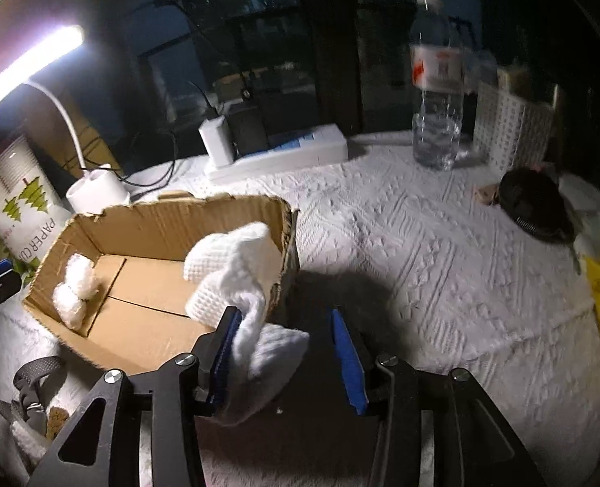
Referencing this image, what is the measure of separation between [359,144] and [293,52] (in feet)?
0.618

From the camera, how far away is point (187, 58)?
296 millimetres

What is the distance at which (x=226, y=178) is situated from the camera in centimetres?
30.5

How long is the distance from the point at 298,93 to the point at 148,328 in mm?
401

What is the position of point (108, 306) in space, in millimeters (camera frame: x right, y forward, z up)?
(-191, 193, -64)

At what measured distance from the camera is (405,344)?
0.481 ft

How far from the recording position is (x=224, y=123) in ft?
0.874

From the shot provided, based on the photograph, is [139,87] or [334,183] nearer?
[334,183]

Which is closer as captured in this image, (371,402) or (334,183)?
(371,402)

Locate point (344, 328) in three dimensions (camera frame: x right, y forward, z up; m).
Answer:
(0.019, 0.098, -0.035)

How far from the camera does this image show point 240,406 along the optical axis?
0.082 meters

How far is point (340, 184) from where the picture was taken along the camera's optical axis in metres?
0.273

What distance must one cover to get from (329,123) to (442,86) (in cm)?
22.6

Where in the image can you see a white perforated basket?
(512, 126)

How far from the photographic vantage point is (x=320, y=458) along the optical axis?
105 mm

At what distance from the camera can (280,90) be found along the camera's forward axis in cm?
36.5

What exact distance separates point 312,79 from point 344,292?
1.146ft

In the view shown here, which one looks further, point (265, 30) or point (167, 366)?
point (265, 30)
